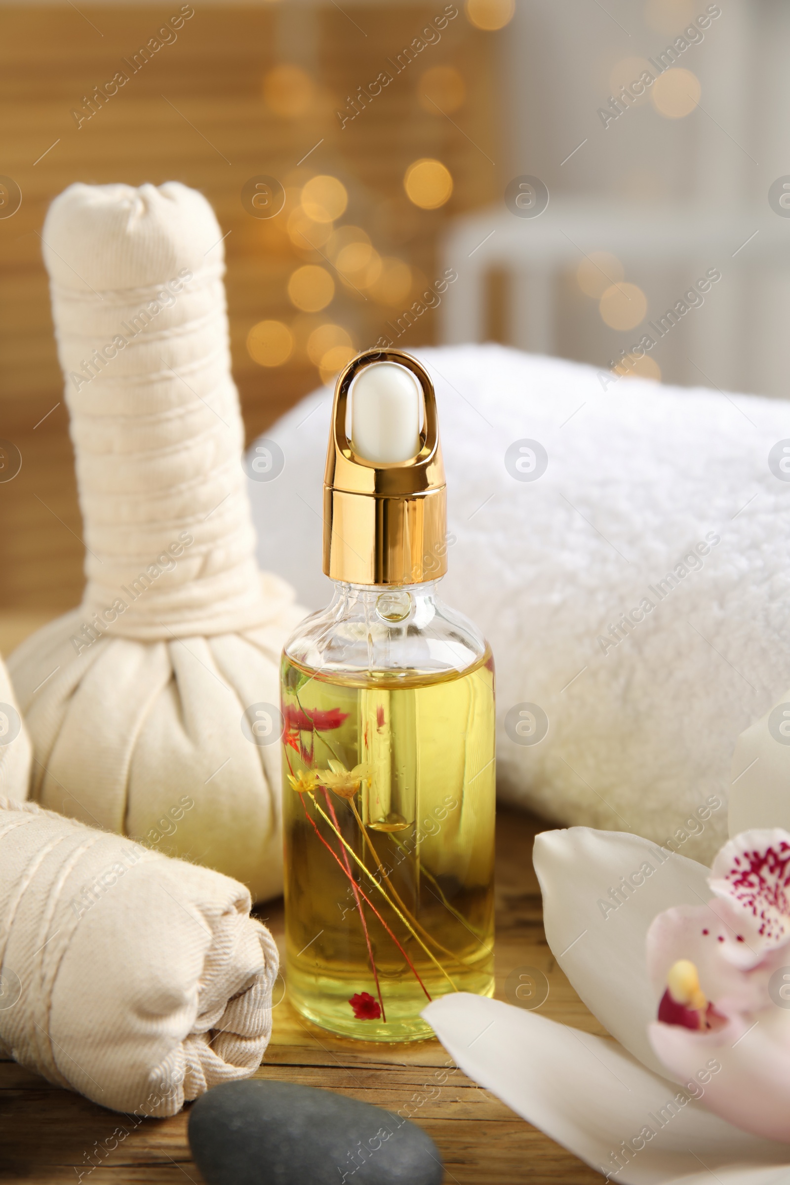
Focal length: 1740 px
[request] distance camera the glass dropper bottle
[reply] About 0.27 metres from the camera.
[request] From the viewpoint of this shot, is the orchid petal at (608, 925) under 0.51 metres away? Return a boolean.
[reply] true
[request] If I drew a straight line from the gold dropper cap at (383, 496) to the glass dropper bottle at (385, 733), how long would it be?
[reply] That's roughly 0.04 metres.
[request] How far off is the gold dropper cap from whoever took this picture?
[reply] It's about 0.26 metres away.
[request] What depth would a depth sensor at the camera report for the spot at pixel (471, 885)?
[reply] 0.28 metres or so.
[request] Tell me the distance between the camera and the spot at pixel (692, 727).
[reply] The depth is 0.30 metres.
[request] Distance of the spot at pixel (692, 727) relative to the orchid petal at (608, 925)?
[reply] Roughly 0.05 metres.
